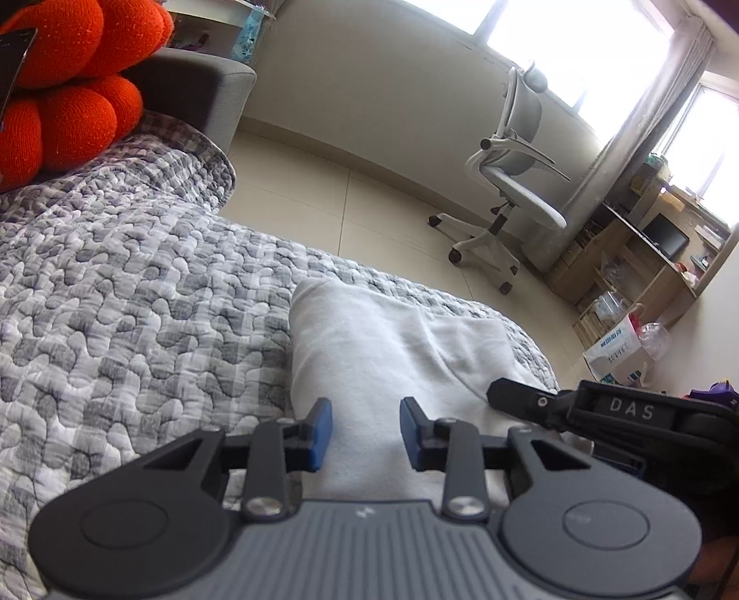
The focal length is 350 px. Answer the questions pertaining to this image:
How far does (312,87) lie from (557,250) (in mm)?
1779

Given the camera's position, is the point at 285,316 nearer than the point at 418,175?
Yes

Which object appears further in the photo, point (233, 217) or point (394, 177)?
point (394, 177)

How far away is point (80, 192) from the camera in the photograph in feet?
0.804

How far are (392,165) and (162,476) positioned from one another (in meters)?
2.082

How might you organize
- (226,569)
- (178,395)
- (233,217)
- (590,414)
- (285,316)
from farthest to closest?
1. (233,217)
2. (285,316)
3. (178,395)
4. (590,414)
5. (226,569)

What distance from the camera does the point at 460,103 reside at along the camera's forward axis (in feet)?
5.302

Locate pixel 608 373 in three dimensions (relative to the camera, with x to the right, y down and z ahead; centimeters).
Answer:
(120.6, 24.0, 138.0)

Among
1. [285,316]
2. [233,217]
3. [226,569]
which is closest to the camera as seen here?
[226,569]

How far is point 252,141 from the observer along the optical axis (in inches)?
63.82

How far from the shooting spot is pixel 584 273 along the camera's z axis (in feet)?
6.254

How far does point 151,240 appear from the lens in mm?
236

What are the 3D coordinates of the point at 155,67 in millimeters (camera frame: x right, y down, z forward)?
(-324, -403, 349)

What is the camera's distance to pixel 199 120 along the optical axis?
426 millimetres

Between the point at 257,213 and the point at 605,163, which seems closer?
the point at 257,213

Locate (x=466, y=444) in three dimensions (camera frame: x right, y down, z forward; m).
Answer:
(0.028, 0.032, 0.087)

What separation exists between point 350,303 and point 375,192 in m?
1.706

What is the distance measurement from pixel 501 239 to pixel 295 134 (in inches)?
57.69

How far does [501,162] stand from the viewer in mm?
1411

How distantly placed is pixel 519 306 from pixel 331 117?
4.702 feet

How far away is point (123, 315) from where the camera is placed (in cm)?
18.7

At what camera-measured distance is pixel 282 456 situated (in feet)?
0.263

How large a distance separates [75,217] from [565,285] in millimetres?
2368
